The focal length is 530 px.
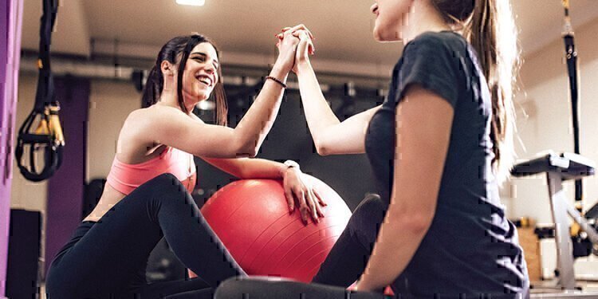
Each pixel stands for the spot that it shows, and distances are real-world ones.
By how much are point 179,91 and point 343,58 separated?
6523mm

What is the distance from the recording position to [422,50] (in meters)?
0.90

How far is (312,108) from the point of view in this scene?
145cm

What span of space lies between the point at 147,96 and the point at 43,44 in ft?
1.66

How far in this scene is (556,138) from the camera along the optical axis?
7246 millimetres

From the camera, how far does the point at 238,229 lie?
1.75 m

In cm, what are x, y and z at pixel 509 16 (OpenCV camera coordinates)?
(47, -29, 118)

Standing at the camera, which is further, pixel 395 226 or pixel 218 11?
pixel 218 11

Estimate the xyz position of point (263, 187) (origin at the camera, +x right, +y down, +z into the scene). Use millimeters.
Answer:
(-125, 135, 1879)

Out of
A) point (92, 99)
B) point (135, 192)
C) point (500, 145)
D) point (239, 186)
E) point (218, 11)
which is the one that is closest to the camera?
point (500, 145)

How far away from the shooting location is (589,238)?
13.4ft

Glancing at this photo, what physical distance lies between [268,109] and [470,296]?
3.23ft

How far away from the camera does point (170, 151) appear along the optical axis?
194cm

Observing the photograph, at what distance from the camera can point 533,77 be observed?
794 cm

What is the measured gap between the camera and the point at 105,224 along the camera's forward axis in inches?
62.2

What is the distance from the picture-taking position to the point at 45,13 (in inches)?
86.6

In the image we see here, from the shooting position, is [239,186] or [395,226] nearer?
[395,226]

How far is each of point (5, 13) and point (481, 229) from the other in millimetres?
1855

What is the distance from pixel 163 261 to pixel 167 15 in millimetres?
3035

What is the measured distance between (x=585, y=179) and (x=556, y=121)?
1.08 meters

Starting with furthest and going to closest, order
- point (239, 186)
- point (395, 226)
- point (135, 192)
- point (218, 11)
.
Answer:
point (218, 11) > point (239, 186) > point (135, 192) > point (395, 226)

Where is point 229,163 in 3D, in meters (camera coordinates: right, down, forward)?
(-0.27, 0.06, 2.08)

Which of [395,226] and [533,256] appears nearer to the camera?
[395,226]
